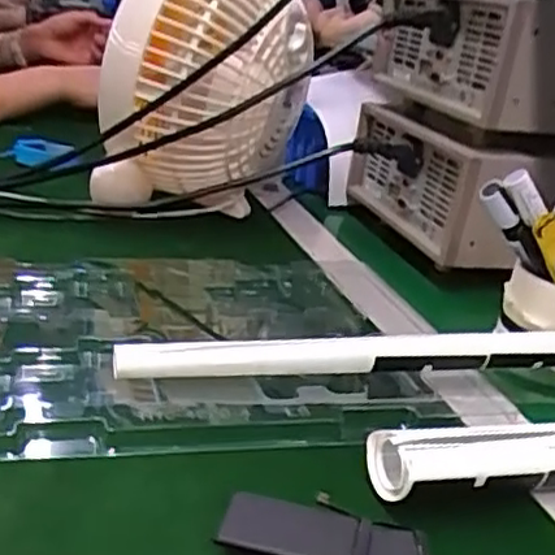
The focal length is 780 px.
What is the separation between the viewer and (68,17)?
3.761 ft

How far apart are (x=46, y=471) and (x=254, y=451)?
10.4cm

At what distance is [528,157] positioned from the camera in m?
0.623

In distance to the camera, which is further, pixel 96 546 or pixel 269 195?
pixel 269 195

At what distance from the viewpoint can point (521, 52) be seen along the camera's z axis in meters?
0.586

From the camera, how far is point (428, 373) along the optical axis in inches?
18.44

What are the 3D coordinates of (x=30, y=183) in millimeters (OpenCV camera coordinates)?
(-210, -79, 656)

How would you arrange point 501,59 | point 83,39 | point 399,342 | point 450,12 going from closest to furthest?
point 399,342 < point 501,59 < point 450,12 < point 83,39

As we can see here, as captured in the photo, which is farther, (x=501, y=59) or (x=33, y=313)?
(x=501, y=59)

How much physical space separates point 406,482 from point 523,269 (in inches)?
9.48

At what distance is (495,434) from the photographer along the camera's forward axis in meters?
0.374

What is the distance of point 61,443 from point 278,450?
0.359 feet

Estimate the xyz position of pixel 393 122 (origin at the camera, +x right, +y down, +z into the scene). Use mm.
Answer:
(107, -143, 766)

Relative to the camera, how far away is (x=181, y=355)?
1.356 ft

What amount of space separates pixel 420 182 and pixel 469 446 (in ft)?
1.193

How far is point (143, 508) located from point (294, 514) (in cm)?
6.8

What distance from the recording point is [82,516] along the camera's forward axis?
32.2cm

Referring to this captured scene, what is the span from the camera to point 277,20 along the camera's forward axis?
64.0 centimetres

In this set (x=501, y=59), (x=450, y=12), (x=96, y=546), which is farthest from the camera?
(x=450, y=12)

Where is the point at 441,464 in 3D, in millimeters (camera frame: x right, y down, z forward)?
(73, 84, 349)

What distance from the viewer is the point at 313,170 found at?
2.645ft

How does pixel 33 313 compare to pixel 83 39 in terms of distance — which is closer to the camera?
pixel 33 313

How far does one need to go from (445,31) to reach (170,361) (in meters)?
0.398
